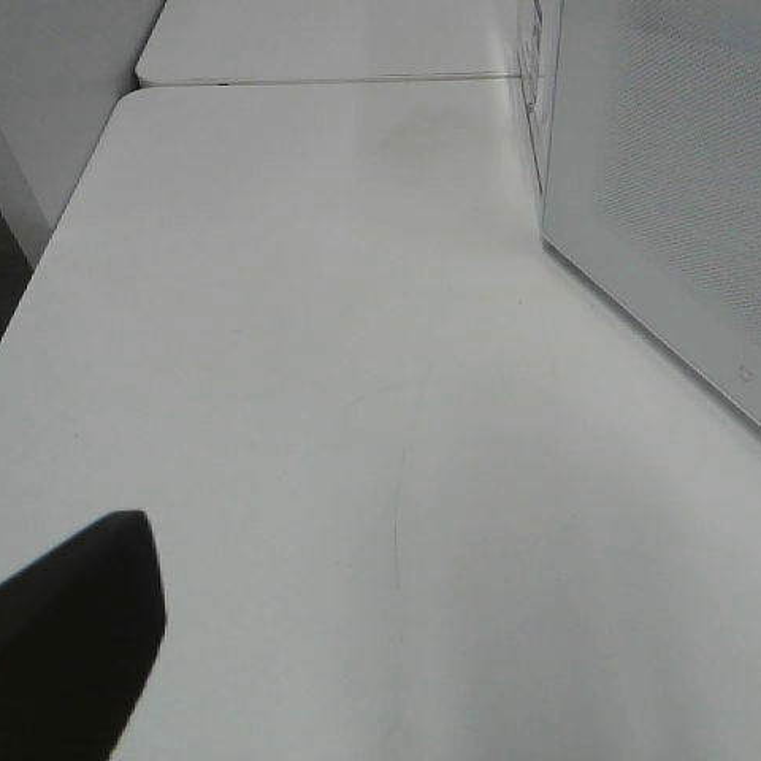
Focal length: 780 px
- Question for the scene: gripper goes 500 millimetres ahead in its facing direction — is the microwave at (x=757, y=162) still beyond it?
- No.
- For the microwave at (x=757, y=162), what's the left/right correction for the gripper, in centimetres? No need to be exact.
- Right 14 centimetres.
